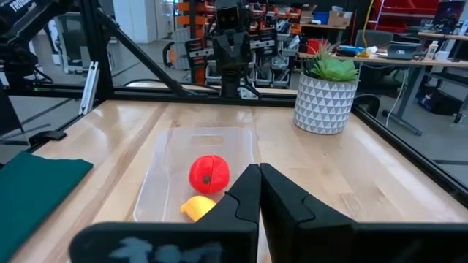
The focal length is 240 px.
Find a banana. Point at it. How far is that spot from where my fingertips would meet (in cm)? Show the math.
Where the fingertips would meet: pixel (258, 173), depth ≈ 10.9 cm
Banana: pixel (199, 204), depth ≈ 29.5 cm
Forward = object depth - fingertip depth = 29.5 - 10.9 = 18.6 cm
Right of the fingertips ≈ -5.6 cm
Down from the fingertips ≈ 7.1 cm
Straight-line distance = √(forward² + right² + down²) = √(18.6² + (-5.6)² + 7.1²) = 20.7 cm
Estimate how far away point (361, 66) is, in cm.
268.8
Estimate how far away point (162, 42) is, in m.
4.830
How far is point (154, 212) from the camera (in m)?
0.322
